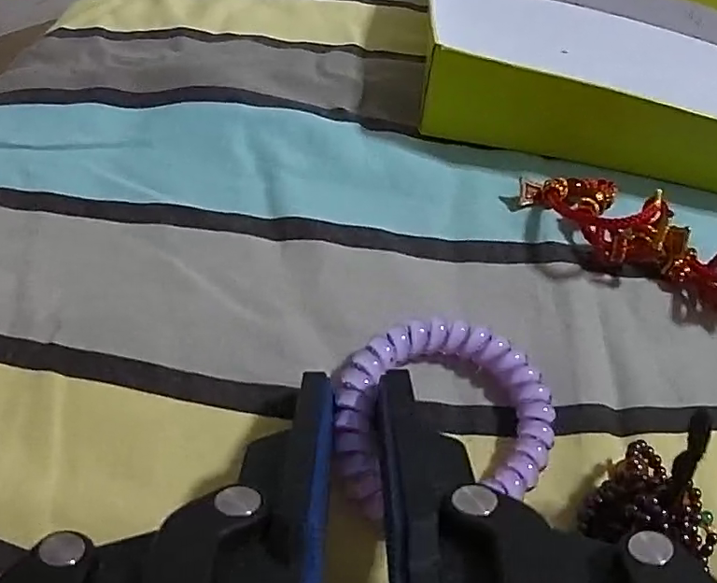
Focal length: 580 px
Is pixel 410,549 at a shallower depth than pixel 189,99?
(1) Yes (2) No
1
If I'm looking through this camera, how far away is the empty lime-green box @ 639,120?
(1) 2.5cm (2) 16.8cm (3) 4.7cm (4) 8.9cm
2
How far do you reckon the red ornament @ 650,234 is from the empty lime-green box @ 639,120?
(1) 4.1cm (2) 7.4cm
1
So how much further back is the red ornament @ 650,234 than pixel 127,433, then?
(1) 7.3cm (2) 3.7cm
2
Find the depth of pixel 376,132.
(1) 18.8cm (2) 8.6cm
1
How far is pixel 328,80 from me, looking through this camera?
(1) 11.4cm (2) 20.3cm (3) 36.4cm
2
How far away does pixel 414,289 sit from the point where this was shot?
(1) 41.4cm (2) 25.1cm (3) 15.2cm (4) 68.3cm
3
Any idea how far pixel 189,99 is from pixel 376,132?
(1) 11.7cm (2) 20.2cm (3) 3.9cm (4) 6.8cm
4
